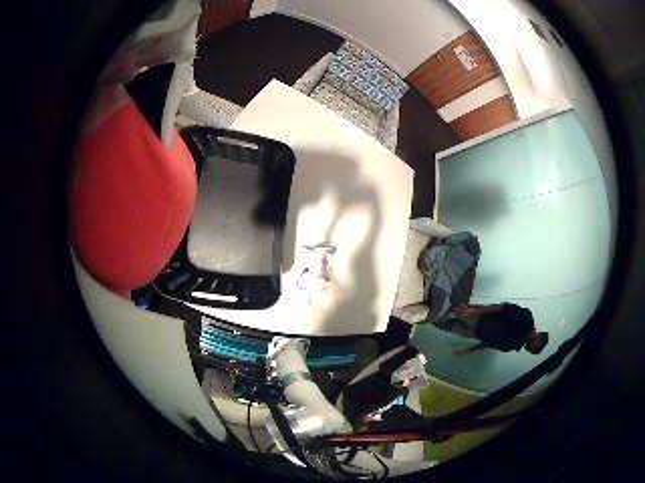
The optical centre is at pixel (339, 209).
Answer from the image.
Q: Determine the additional camera distance of the point at 400,155 over the point at 369,129. No need to be exact. Reply in plain English.
A: By about 91 cm.
Q: Length of the straight line joining the point at 446,113 and the point at 323,168? No need to be exact. Reply in plain English.
A: Just about 501 cm.
Q: Depth reading at the point at 327,260? No need to be exact. Reply in plain English.
A: 39 cm, roughly.
Q: Of the point at 373,198 and the point at 297,325, which has the smaller depth? Reply in plain English.
A: The point at 297,325 is closer.
Q: Could you tell me how far apart the point at 369,129 and the point at 327,260 really are? No need to be exact. Reply in plain English.
A: The distance is about 113 cm.
